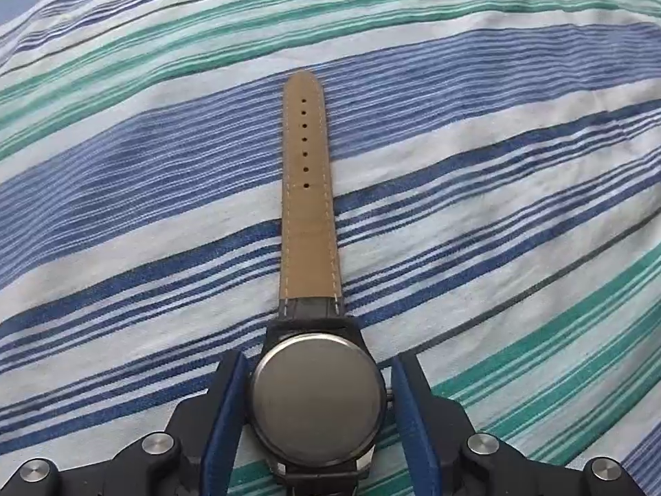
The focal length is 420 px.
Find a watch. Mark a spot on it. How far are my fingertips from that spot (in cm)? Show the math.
Where the fingertips would meet: at (316, 364), depth ≈ 13.1 cm
Watch: at (319, 391), depth ≈ 10.6 cm
Forward = object depth - fingertip depth = 10.6 - 13.1 = -2.5 cm
Right of the fingertips ≈ 0.1 cm
Down from the fingertips ≈ 0.1 cm
Distance = √(forward² + right² + down²) = √((-2.5)² + 0.1² + 0.1²) = 2.5 cm
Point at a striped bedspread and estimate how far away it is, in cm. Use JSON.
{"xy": [71, 245], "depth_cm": 13.5}
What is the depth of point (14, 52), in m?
0.178
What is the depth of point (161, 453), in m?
0.071
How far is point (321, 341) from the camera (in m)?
0.110
